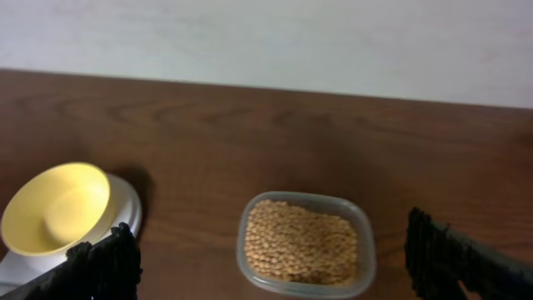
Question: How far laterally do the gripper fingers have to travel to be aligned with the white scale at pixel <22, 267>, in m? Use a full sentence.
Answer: Lining my fingers up with the white scale at pixel <22, 267> takes a sideways move of 0.307 meters left.

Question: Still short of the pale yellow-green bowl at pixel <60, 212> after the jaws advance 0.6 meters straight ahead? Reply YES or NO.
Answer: NO

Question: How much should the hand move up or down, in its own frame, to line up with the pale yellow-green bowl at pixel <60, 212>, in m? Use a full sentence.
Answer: The gripper's vertical error to the pale yellow-green bowl at pixel <60, 212>, expressed in its own frame, is 0.159 meters down.

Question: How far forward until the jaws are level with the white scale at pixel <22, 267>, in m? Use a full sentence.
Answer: Counting only the direction the gripper points, the white scale at pixel <22, 267> is ahead of the jaw tips by 0.172 meters.

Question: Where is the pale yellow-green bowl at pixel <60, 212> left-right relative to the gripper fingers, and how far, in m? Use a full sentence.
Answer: The horizontal offset in the image from the tool tip to the pale yellow-green bowl at pixel <60, 212> is 0.279 meters left.

